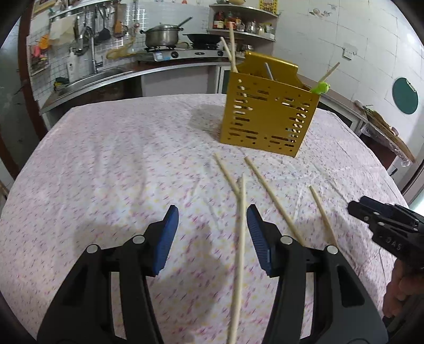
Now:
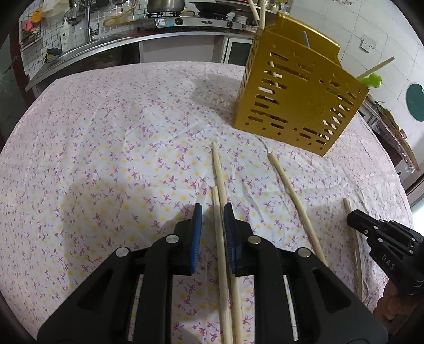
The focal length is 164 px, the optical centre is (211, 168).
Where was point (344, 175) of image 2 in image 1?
[315, 169]
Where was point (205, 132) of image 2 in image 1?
[199, 147]
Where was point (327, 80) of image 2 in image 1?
[281, 97]
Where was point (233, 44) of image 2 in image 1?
[225, 71]
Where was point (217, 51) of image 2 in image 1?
[211, 79]
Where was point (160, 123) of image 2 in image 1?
[168, 141]
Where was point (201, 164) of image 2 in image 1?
[197, 166]
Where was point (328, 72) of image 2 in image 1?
[281, 91]
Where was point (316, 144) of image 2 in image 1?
[285, 147]
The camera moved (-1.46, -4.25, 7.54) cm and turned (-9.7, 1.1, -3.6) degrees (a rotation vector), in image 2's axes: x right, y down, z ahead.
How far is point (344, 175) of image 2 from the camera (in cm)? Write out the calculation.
In image 1: (315, 169)
Lens distortion: too large to triangulate
Depth by eye ≈ 19.5 cm
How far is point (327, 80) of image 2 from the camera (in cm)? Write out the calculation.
In image 1: (281, 97)
Lens distortion: too large to triangulate
Depth by eye ≈ 12.6 cm
